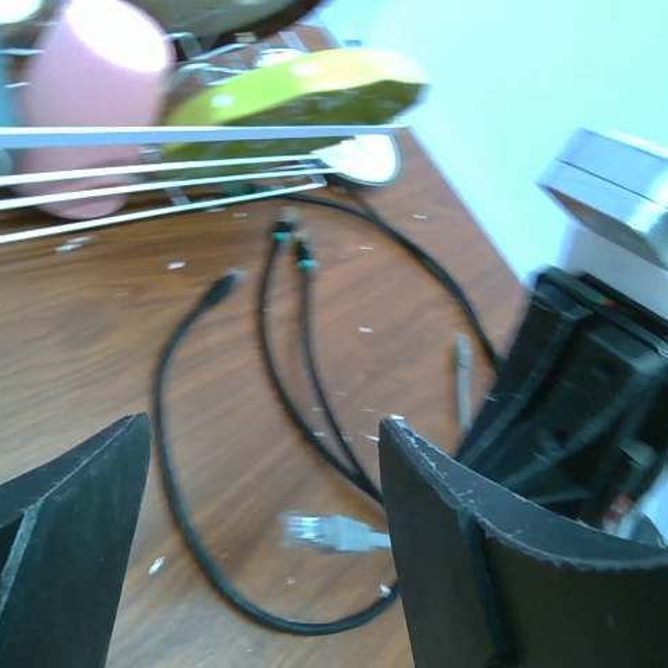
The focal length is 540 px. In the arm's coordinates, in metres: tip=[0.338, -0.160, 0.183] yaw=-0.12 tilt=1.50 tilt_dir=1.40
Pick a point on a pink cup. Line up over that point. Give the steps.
Pink cup: pixel (103, 66)
Spot straight below the gripper: (84, 566)
Gap right in the picture ~ -0.070 m (as if seen from straight overhead; perspective puts the point's pixel right of the landing spot)
Gap up in the picture ~ 0.200 m
Picture right, in the arm's axes = (cos(yaw), sin(yaw)) = (cos(-0.12), sin(-0.12)) = (0.993, -0.120)
Picture up, in the arm's axes = (-sin(yaw), cos(yaw)) = (0.120, 0.993)
Move = gap right * picture right + gap up * picture up = -0.070 * (0.993, -0.120) + 0.200 * (0.120, 0.993) = (-0.046, 0.207) m
Target = tip + move = (0.338, -0.160) + (-0.046, 0.207) = (0.292, 0.047) m
Distance to move = sqrt((-0.046)**2 + 0.207**2) = 0.212 m
Already lined up (within 0.02 m)? 0.212 >= 0.02, so no
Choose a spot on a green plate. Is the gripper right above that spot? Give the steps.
Green plate: pixel (337, 86)
Spot straight below the gripper: (84, 566)
Gap right in the picture ~ 0.040 m
Gap up in the picture ~ 0.218 m
Picture right, in the arm's axes = (cos(yaw), sin(yaw)) = (cos(-0.12), sin(-0.12)) = (0.993, -0.120)
Picture up, in the arm's axes = (-sin(yaw), cos(yaw)) = (0.120, 0.993)
Move = gap right * picture right + gap up * picture up = 0.040 * (0.993, -0.120) + 0.218 * (0.120, 0.993) = (0.066, 0.212) m
Target = tip + move = (0.338, -0.160) + (0.066, 0.212) = (0.404, 0.052) m
Distance to move = sqrt(0.066**2 + 0.212**2) = 0.222 m
Lined up (within 0.02 m)? 0.222 >= 0.02, so no
